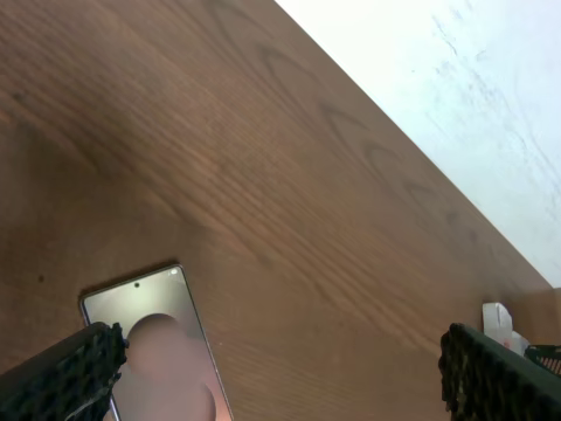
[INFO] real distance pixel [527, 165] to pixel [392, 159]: 0.271 m
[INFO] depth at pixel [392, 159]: 0.604 m
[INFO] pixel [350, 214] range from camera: 0.489 m
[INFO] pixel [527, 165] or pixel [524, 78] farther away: pixel [527, 165]
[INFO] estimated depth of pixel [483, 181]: 0.725 m
